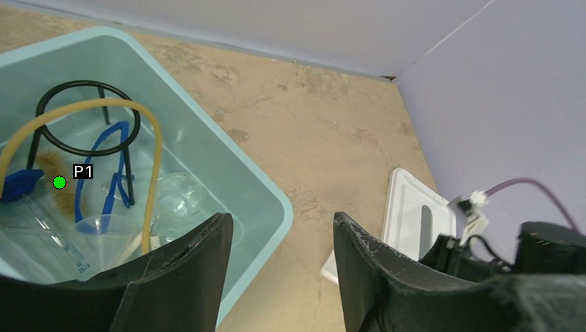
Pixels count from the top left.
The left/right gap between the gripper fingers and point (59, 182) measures 27 centimeters left.
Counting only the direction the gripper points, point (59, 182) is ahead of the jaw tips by 14 centimeters.
